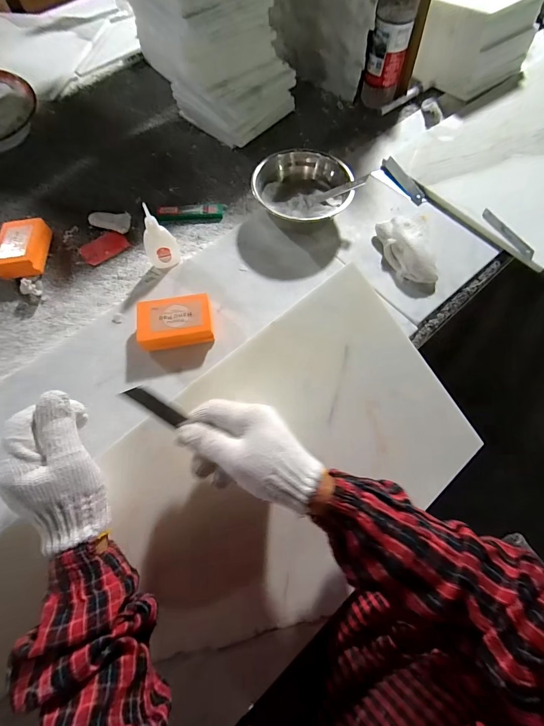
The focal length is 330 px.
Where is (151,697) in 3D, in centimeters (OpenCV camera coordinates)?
(-9.2, 25.6, 24.9)

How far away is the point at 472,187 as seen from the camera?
525 millimetres

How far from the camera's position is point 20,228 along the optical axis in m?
0.483

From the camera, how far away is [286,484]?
0.266 meters

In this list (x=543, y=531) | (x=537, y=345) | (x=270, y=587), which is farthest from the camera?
(x=537, y=345)

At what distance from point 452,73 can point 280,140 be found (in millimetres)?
359

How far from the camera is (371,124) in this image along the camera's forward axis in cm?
62.1

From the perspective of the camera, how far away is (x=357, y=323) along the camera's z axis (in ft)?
1.341

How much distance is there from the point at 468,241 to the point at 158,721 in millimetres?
633

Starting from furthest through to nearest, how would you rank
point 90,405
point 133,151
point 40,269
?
1. point 133,151
2. point 40,269
3. point 90,405

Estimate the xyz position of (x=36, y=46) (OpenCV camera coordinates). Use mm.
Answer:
(-512, -689, 709)

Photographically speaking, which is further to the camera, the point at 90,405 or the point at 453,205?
the point at 453,205

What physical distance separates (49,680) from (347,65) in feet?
2.975

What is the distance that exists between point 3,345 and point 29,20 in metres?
0.834

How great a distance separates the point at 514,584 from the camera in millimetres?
248

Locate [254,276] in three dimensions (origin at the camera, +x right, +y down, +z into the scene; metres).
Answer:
(-0.025, -0.126, 0.474)

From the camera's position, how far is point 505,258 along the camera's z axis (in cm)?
49.1

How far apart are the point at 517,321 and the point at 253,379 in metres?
1.381

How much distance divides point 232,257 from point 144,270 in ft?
0.442

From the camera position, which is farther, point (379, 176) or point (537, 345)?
point (537, 345)

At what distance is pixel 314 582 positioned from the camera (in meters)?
0.366

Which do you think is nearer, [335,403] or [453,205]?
[335,403]

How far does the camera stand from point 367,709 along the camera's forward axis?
12.30 inches
